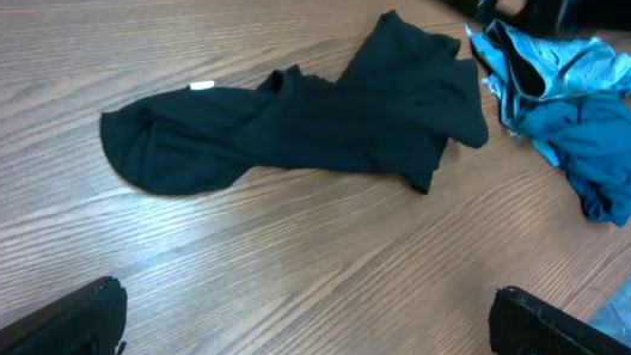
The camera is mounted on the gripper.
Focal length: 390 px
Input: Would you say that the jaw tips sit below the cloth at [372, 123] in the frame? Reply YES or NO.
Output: YES
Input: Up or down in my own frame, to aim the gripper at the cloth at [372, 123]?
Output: down
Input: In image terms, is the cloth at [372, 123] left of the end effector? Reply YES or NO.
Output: NO
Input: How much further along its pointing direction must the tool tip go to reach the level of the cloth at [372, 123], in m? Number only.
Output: 0.387
